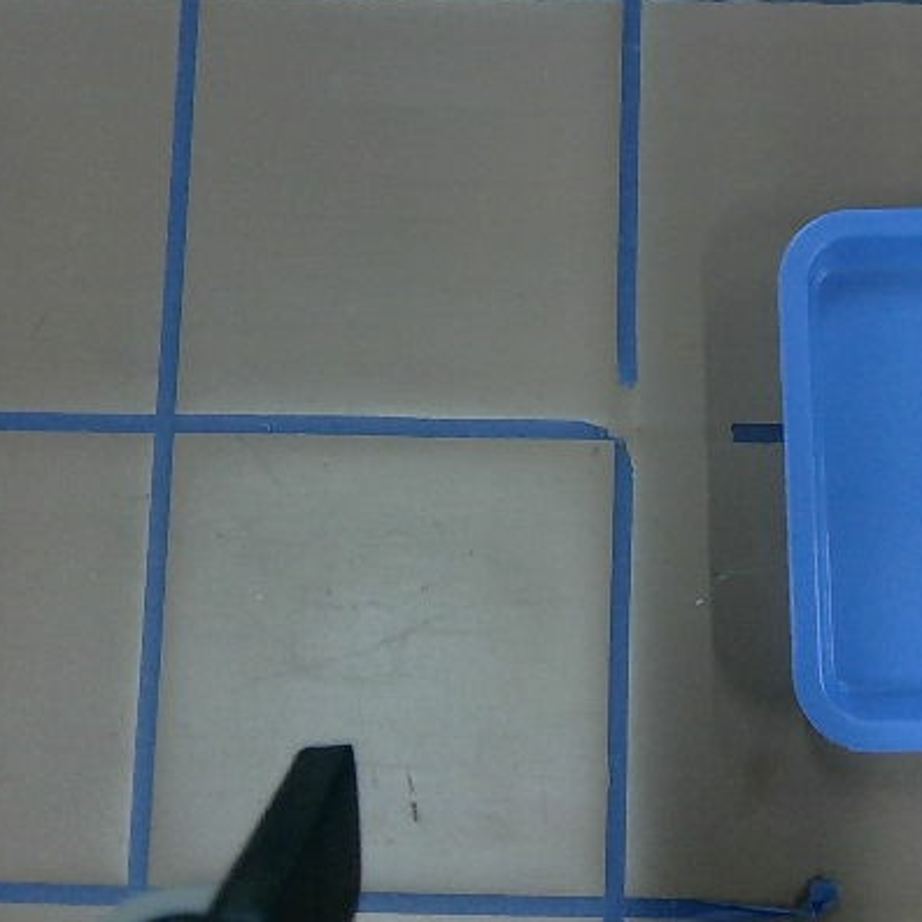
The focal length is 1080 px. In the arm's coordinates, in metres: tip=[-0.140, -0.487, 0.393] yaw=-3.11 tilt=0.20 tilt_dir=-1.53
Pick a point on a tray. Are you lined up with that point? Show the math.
Tray: at (906, 599)
Going straight down, the gripper lands at: (638, 553)
Error right in the picture ≈ 0.137 m
Error up in the picture ≈ -0.024 m
Picture right, in the arm's axes = (cos(yaw), sin(yaw)) = (cos(-3.11), sin(-3.11)) = (-1.000, -0.032)
Picture up, in the arm's axes = (-sin(yaw), cos(yaw)) = (0.032, -1.000)
Move = error right × picture right + error up × picture up = 0.137 × (-1.000, -0.032) + (-0.024) × (0.032, -1.000) = (-0.138, 0.020) m
Goal = tip + move = (-0.140, -0.487) + (-0.138, 0.020) = (-0.278, -0.467) m
Distance to move = √((-0.138)² + 0.020²) = 0.139 m
Lined up (within 0.02 m)? 0.139 ≥ 0.02, so no
